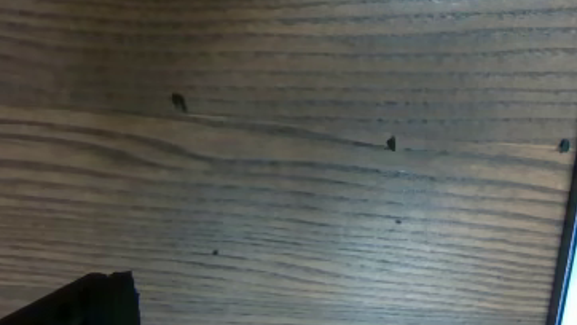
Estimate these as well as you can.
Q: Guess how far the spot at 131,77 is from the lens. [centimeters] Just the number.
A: 16.7
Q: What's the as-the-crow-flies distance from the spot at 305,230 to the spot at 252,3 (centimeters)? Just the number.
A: 8.0
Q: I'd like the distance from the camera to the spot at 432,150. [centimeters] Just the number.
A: 16.9
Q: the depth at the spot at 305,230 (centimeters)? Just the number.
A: 18.8
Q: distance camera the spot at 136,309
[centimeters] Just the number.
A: 10.3
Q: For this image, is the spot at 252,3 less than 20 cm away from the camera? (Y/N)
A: Y
